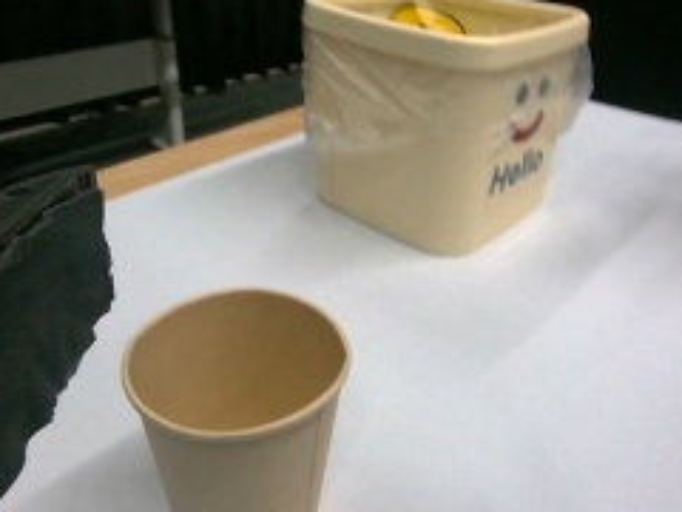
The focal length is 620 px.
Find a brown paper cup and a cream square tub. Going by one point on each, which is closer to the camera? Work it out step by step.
Brown paper cup: pixel (237, 408), depth ≈ 25.7 cm
Cream square tub: pixel (444, 109), depth ≈ 36.8 cm
Depths: 25.7 < 36.8
Closer: brown paper cup
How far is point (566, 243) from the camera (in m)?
0.436
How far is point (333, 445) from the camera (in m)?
0.271
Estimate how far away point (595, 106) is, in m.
0.714
